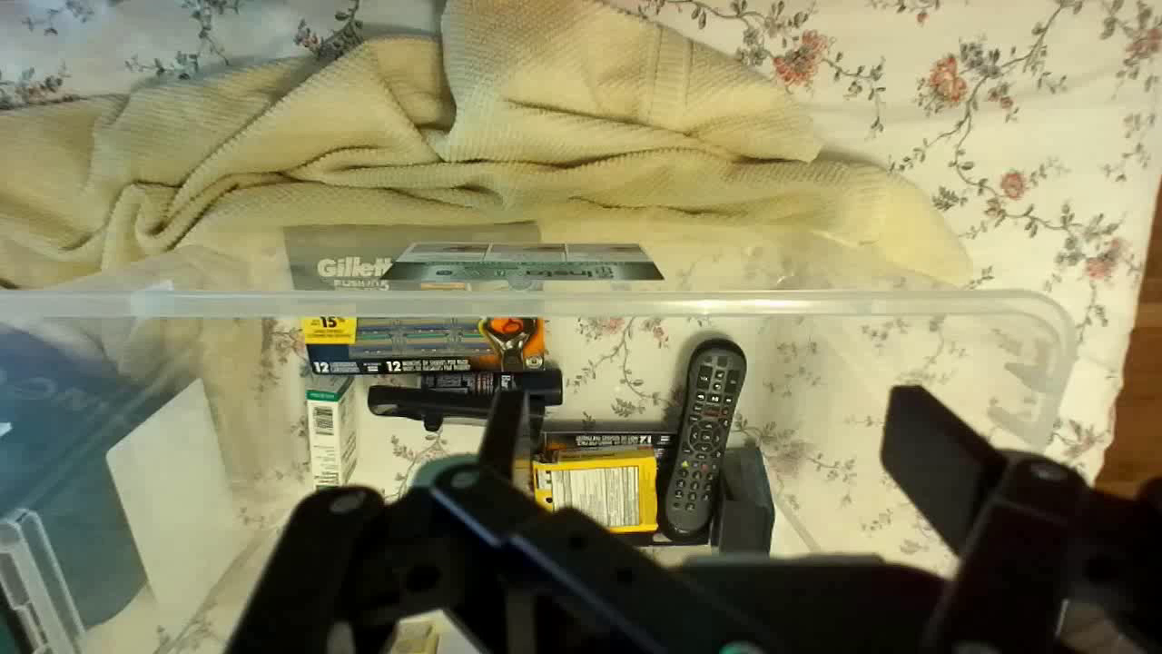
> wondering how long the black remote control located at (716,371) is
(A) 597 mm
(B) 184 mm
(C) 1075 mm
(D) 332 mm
(B) 184 mm
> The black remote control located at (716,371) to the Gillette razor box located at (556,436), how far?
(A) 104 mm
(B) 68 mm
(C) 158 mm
(C) 158 mm
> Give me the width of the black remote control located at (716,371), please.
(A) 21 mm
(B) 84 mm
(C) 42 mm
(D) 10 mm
(C) 42 mm
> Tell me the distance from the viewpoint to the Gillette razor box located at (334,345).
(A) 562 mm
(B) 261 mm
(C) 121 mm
(A) 562 mm
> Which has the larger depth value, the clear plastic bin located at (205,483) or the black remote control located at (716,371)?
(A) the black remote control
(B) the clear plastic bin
(A) the black remote control
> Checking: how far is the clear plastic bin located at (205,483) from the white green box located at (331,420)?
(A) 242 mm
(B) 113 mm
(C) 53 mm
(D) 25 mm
(B) 113 mm
